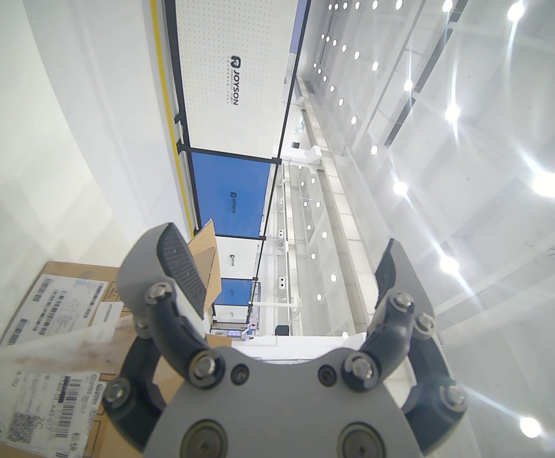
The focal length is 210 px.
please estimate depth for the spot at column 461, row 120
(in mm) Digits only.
3689
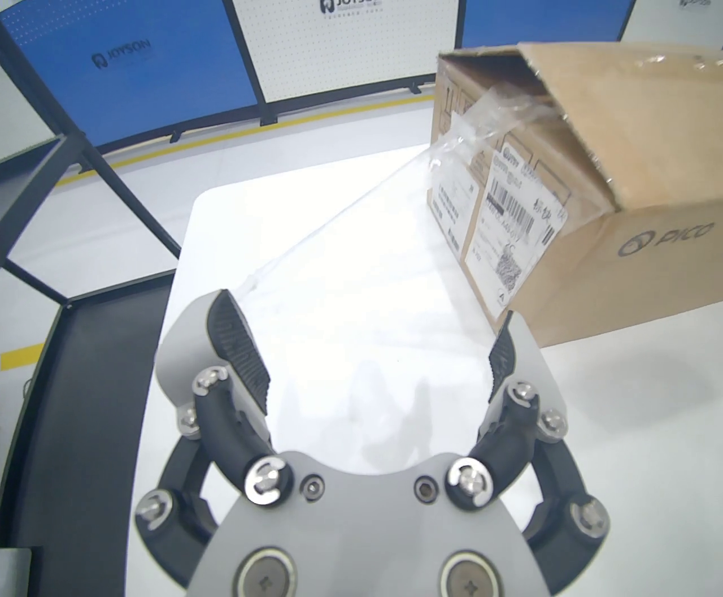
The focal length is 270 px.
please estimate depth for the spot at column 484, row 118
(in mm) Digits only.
186
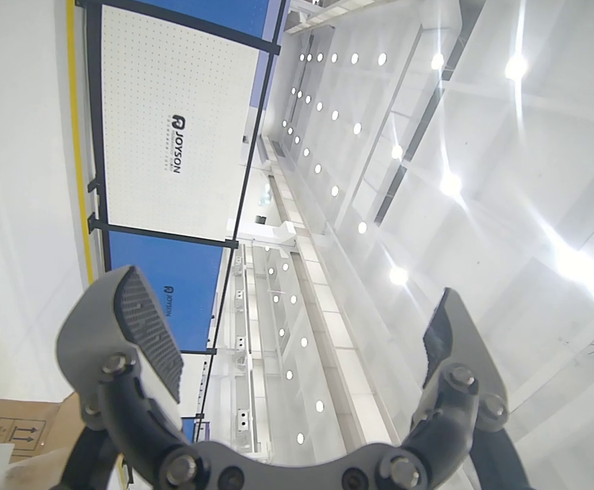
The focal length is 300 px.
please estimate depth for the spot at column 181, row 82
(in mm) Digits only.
1971
